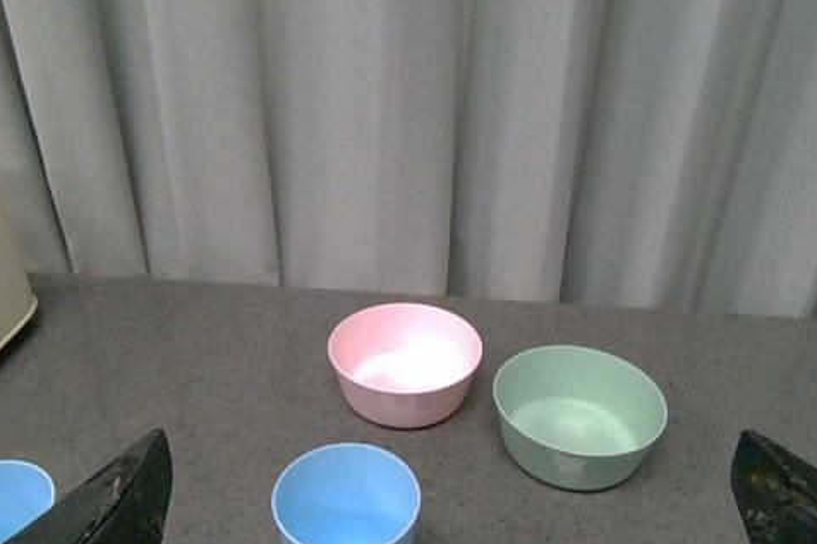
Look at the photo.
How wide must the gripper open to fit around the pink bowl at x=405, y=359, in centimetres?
11.3 cm
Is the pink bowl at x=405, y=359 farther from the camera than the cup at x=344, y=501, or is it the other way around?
The pink bowl
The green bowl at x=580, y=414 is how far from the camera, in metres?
0.525 m
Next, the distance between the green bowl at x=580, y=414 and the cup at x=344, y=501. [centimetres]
21.7 cm
